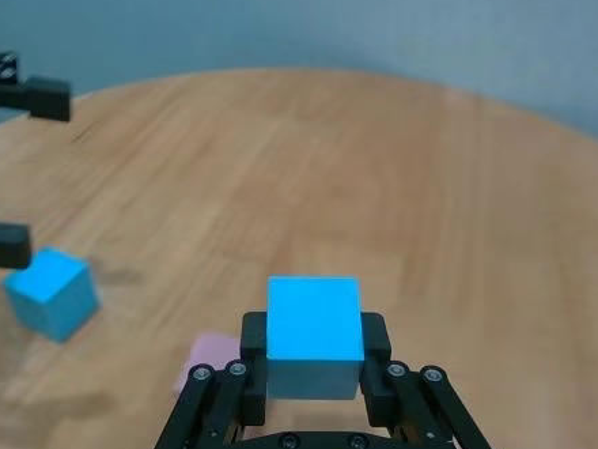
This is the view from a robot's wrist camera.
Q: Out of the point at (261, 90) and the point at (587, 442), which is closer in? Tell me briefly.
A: The point at (587, 442) is closer.
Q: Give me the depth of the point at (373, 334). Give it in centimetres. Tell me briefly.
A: Estimated at 15.8 centimeters.
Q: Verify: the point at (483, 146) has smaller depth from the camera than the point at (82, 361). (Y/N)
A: N
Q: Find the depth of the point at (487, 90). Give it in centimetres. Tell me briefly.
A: The camera is 47.6 centimeters from the point at (487, 90).
